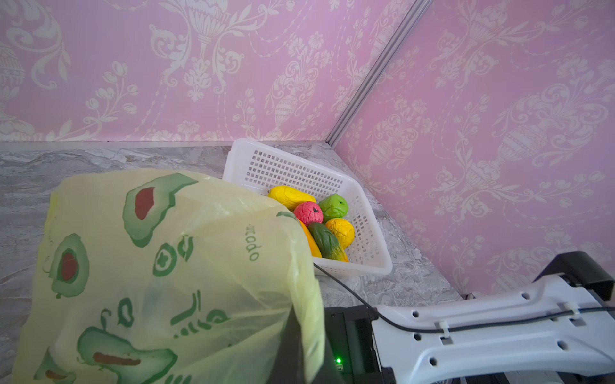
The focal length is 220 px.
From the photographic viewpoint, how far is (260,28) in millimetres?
471

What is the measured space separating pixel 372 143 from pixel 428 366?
0.770m

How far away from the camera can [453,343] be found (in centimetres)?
18.5

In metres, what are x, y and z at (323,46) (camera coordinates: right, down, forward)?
(0.051, -0.370, 0.599)

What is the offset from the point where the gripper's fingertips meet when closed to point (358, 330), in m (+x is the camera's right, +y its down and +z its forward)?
(0.053, 0.079, 0.117)

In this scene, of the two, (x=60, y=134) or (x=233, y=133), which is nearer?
(x=60, y=134)

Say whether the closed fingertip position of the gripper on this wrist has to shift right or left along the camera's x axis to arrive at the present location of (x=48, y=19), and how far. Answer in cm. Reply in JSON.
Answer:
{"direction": "left", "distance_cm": 35.6}

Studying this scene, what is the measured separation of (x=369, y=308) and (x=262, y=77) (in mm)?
540

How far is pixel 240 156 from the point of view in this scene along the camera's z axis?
0.479 metres

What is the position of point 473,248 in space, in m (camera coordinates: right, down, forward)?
(0.540, 0.180, 0.690)

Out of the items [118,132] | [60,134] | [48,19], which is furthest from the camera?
[118,132]

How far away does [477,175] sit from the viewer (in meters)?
0.657

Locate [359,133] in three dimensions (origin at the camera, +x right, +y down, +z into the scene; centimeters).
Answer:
(22.8, -21.4, 89.9)

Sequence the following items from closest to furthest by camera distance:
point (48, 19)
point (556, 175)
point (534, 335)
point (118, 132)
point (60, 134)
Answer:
point (534, 335) → point (48, 19) → point (60, 134) → point (118, 132) → point (556, 175)

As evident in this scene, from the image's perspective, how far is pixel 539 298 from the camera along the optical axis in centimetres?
18.8

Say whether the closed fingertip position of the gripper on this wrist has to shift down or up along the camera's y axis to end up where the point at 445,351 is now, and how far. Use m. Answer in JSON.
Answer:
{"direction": "down", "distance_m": 0.079}

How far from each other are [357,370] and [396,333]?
47 millimetres

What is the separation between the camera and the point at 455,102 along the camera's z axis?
0.668 m

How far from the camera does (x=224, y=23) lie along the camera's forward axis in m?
0.424

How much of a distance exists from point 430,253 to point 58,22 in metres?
1.031

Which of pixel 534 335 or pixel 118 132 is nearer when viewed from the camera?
pixel 534 335

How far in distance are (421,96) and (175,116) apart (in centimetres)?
74.3

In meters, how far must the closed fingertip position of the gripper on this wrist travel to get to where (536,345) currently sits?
0.211

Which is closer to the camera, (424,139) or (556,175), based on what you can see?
(556,175)

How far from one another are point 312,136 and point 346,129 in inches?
6.20

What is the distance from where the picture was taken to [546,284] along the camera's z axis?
193mm

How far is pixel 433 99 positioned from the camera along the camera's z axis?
0.707 metres
